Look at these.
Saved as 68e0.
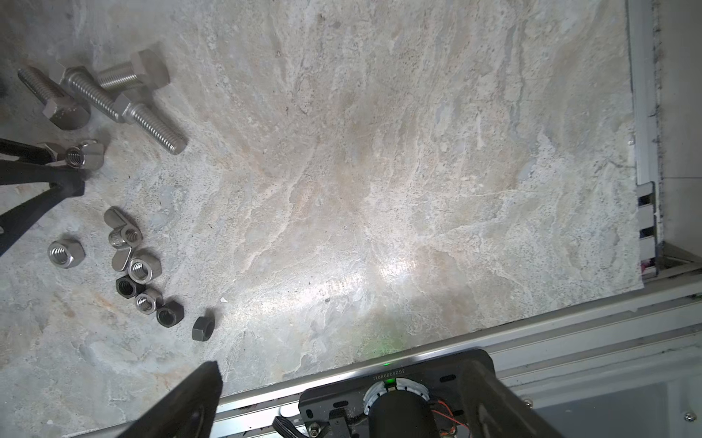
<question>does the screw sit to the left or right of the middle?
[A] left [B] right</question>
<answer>[A]</answer>
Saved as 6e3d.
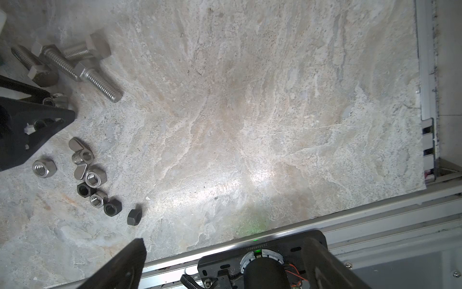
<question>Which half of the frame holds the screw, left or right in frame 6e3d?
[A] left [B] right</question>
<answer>[A]</answer>
